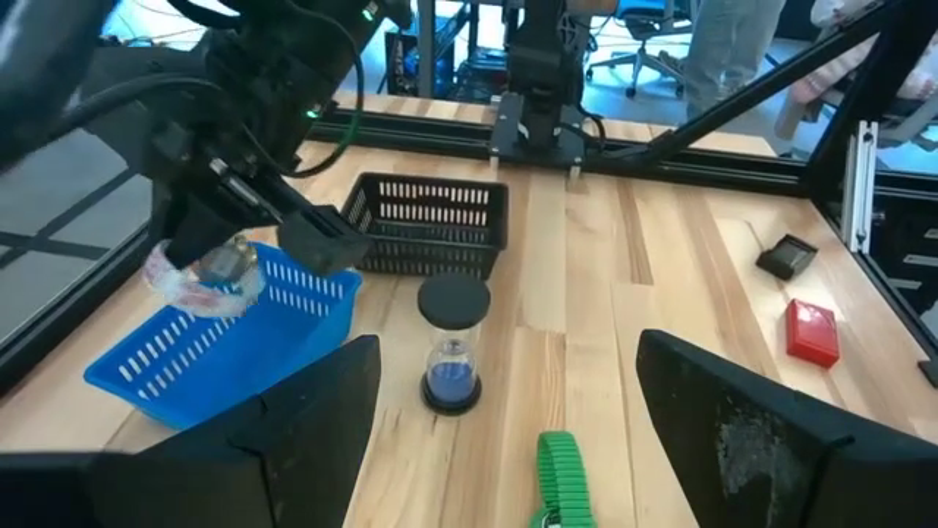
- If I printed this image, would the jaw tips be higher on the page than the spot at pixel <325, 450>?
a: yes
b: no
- a
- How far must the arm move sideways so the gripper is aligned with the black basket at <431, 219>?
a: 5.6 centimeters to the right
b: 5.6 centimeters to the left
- b
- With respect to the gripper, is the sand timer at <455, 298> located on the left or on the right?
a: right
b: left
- b
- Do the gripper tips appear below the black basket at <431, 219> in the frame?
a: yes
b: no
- a
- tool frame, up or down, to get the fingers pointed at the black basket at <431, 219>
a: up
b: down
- b
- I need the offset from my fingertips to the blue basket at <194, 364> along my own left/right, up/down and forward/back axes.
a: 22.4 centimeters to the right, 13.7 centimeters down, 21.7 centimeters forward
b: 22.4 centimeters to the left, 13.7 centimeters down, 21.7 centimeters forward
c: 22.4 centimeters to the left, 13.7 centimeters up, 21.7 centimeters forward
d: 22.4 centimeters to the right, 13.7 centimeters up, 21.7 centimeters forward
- b
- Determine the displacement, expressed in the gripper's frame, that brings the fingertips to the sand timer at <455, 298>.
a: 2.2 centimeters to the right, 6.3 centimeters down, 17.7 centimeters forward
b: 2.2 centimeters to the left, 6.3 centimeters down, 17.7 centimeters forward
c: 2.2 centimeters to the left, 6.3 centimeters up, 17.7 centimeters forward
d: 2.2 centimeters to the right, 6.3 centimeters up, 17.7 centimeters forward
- b
